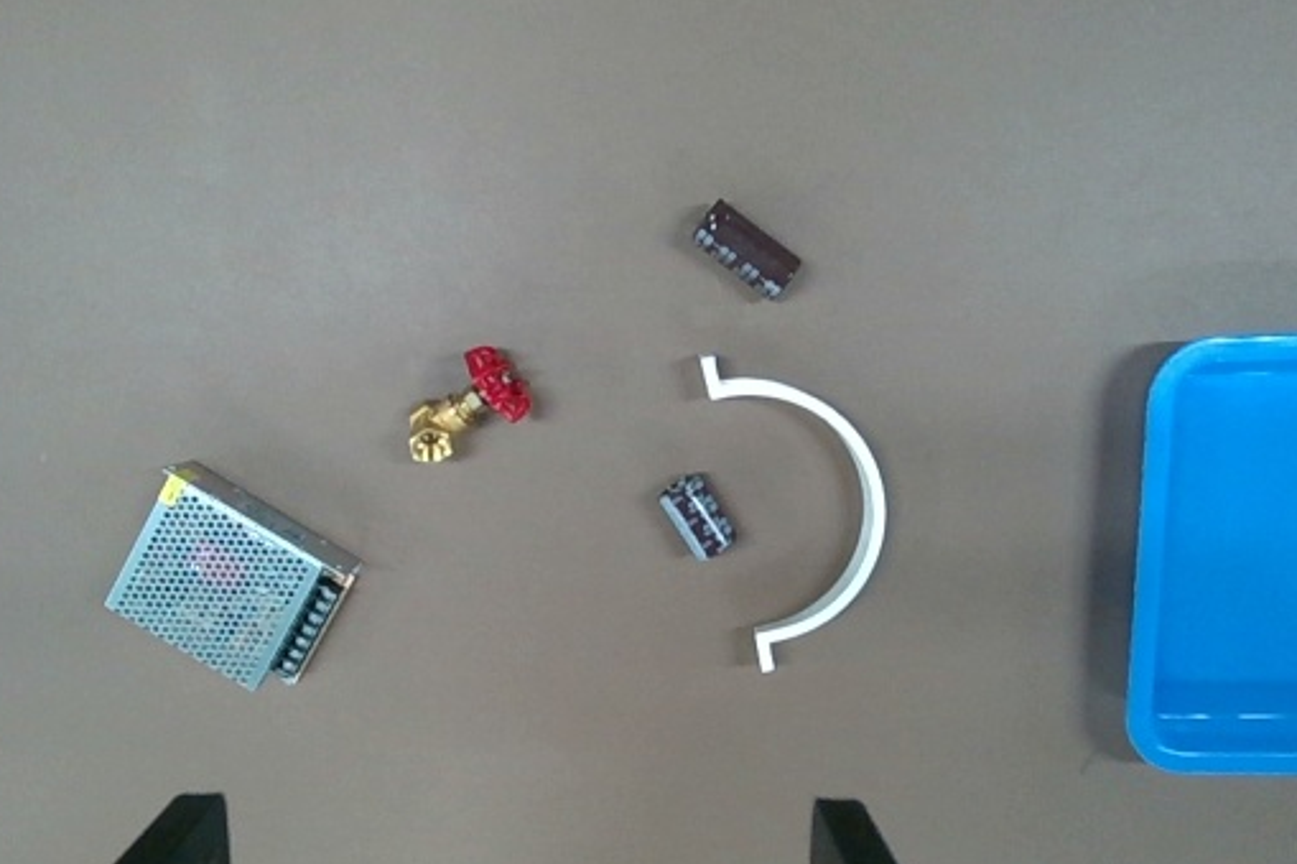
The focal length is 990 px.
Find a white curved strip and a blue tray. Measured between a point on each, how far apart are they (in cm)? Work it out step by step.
White curved strip: at (875, 508), depth ≈ 59.1 cm
Blue tray: at (1262, 590), depth ≈ 60.5 cm
Gap across the image ≈ 25.0 cm
Depth gap = 60.5 - 59.1 = 1.4 cm
Straight-line distance = sqrt(gap across the image^2 + depth gap^2) = sqrt(25.0^2 + 1.4^2) = 25.0 cm
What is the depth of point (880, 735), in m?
0.637
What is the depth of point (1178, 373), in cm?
55.4
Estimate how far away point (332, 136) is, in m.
0.594
